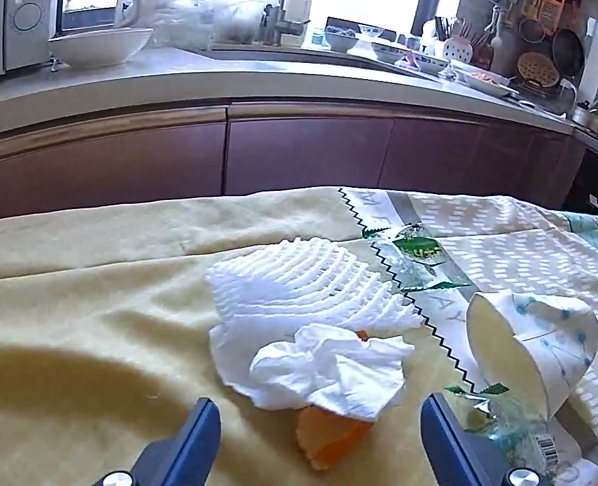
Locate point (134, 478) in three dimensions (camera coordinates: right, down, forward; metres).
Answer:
(-0.036, 0.049, 0.069)

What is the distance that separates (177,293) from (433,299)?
182 millimetres

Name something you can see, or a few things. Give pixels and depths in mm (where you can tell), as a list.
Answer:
- green wrapper (415, 250): 295 mm
- clear plastic wrapper (515, 440)
- white foam net (303, 285)
- paper cup (534, 337): 201 mm
- yellow tablecloth (58, 350): 170 mm
- orange peel (332, 443): 157 mm

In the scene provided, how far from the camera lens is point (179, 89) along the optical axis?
495 mm

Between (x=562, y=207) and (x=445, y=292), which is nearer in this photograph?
(x=445, y=292)

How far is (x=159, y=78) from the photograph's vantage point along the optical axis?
471 millimetres

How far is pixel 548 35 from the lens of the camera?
1.51 metres

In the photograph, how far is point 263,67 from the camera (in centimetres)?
59.8

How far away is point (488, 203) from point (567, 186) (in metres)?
1.27

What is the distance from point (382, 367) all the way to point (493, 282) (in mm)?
199

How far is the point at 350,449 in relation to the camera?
16.3 cm

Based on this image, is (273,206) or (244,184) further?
(244,184)

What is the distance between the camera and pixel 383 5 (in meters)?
1.37

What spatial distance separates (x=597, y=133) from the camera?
55.31 inches

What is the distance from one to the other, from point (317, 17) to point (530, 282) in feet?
3.59

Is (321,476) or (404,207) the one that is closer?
(321,476)

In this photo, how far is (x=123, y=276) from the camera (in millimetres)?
246

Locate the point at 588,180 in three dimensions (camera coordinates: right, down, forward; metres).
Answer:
(1.126, -0.295, 1.252)
